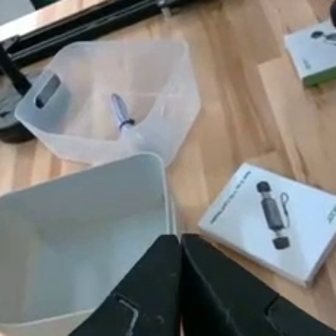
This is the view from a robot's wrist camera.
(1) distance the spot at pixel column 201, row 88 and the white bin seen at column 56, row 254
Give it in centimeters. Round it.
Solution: Somewhere around 27 cm.
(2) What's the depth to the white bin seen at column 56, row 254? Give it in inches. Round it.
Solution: I'd say 20 in.
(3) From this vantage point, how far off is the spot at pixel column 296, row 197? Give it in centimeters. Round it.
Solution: Estimated at 43 cm.
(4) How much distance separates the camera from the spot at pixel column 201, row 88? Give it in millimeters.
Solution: 598 mm.
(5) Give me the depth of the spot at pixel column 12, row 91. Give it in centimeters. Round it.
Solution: Looks like 70 cm.
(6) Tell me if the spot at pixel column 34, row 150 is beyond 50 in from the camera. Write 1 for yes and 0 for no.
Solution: 0
